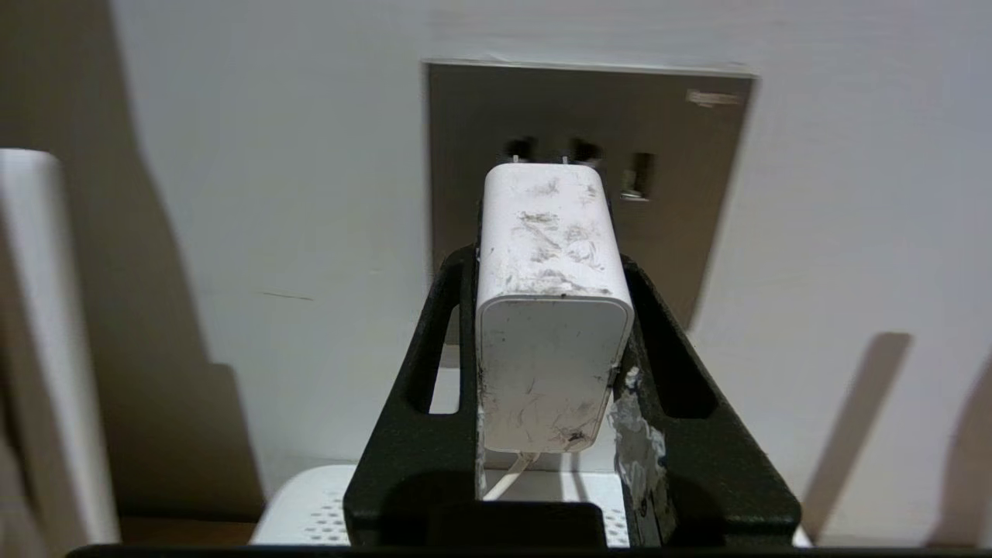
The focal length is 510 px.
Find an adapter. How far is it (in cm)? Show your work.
Pixel: (547, 309)
Edges: (475, 317), (633, 317)
Size in the image = 633 - 475 = 158 px
True size ≈ 2.9 cm
Depth = focal length · true size / size in the image = 510 · 2.9 / 158 = 9.4 cm
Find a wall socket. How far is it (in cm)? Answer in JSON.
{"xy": [682, 194], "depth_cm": 15.0}
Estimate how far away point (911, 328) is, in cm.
17.2
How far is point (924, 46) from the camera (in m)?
0.135
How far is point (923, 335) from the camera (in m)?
0.173
